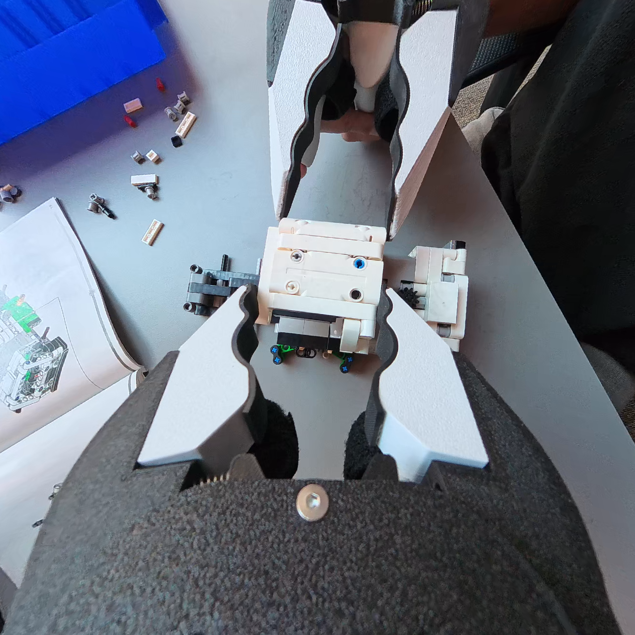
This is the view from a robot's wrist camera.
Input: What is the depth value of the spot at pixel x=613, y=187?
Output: roughly 0.216 meters
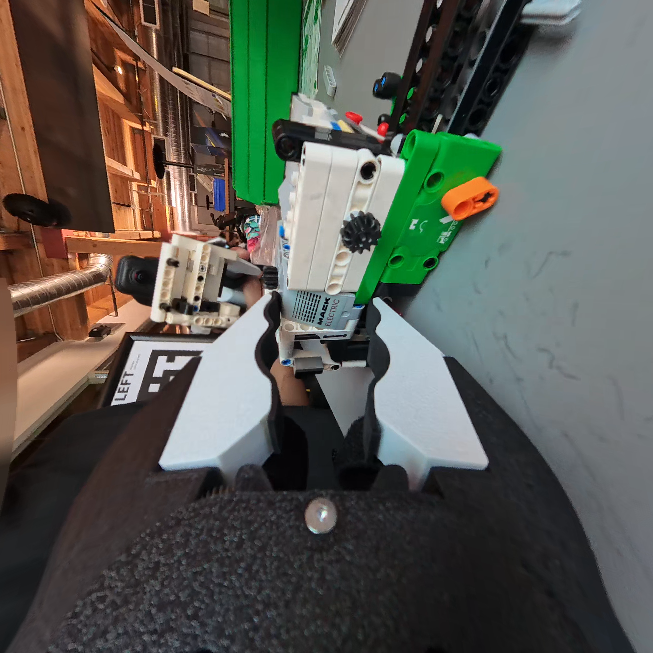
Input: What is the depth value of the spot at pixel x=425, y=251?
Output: roughly 0.116 meters
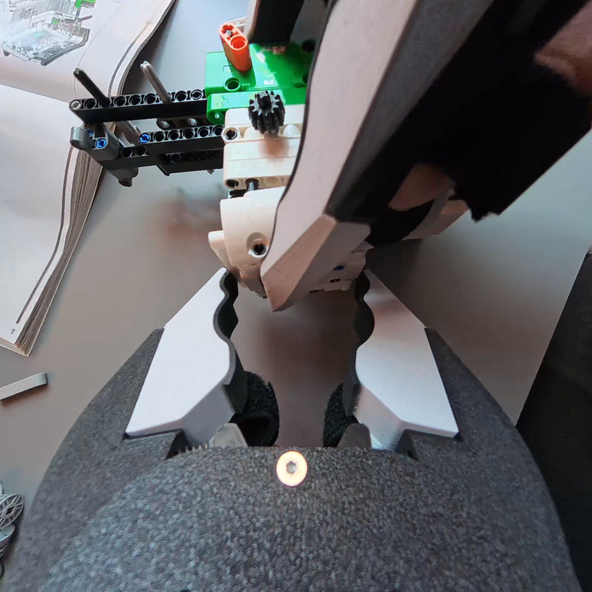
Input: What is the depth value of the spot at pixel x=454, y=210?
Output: roughly 0.112 meters
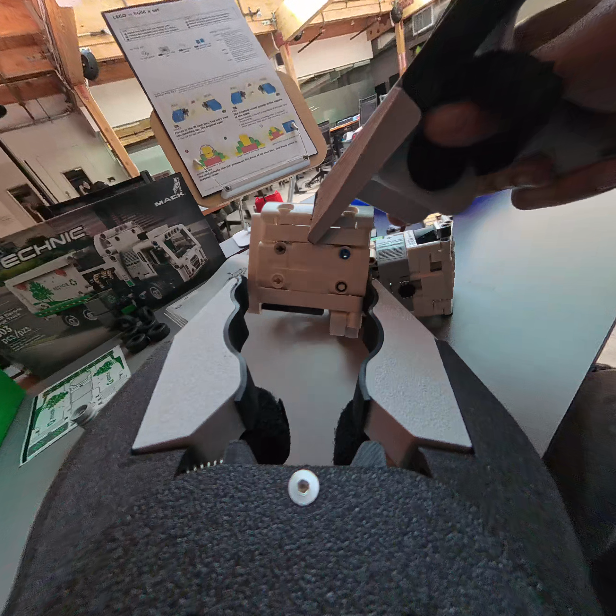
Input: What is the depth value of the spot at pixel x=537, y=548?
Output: roughly 0.045 meters
